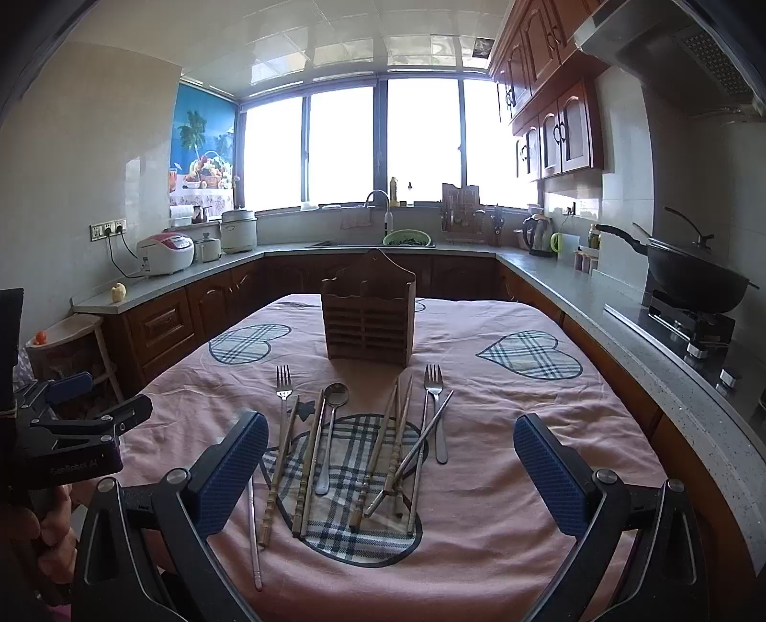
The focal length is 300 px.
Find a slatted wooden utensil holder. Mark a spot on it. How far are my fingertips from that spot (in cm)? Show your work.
Where the fingertips would meet: pixel (390, 409), depth ≈ 12.9 cm
Slatted wooden utensil holder: pixel (367, 318), depth ≈ 42.9 cm
Ahead = object depth - fingertip depth = 42.9 - 12.9 = 30.0 cm
Right of the fingertips ≈ -3.1 cm
Down from the fingertips ≈ -5.0 cm
Distance = √(ahead² + right² + down²) = √(30.0² + (-3.1)² + (-5.0)²) = 30.6 cm
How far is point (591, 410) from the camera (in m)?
0.298
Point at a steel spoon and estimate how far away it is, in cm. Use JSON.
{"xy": [333, 421], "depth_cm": 31.9}
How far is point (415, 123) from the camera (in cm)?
173.5
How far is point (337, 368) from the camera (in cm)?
43.5
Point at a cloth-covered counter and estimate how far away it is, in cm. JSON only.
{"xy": [551, 407], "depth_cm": 31.9}
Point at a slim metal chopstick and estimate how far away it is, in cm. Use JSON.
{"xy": [253, 531], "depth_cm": 17.6}
